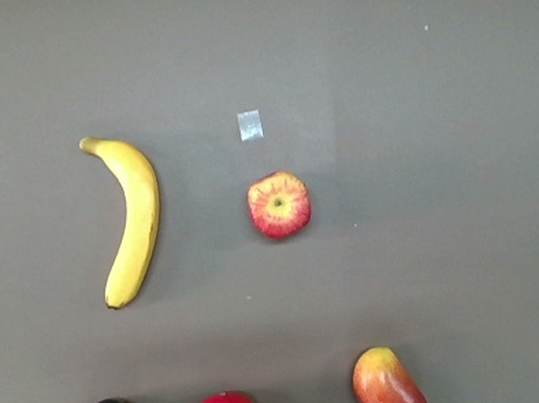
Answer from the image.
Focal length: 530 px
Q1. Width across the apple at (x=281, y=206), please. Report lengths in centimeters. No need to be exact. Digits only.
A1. 6

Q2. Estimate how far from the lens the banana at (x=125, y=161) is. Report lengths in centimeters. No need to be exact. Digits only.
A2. 57

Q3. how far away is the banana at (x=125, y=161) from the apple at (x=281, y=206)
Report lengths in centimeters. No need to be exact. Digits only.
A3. 17

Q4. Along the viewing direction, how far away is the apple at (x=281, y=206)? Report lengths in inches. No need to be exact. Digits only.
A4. 21

